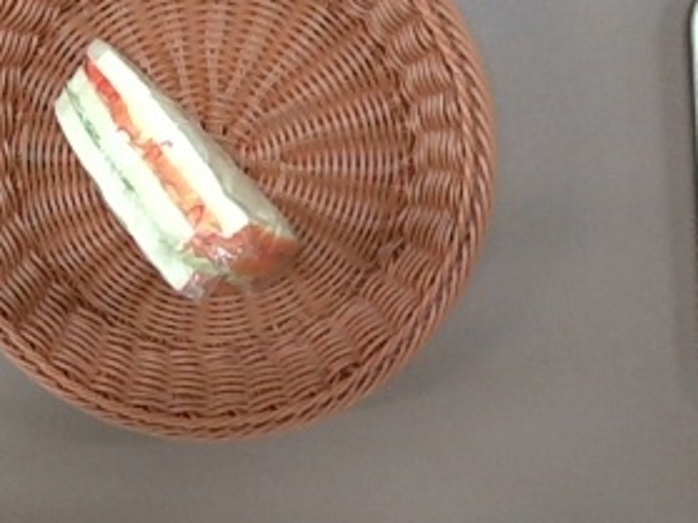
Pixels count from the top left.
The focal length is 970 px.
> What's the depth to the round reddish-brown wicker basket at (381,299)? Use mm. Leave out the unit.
540
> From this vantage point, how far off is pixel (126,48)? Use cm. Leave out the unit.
51.6
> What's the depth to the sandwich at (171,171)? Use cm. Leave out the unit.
44.7
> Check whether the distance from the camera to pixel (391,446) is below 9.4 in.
No.
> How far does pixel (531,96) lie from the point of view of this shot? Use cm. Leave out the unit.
55.4
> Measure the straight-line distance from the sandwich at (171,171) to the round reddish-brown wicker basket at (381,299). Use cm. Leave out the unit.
15.0
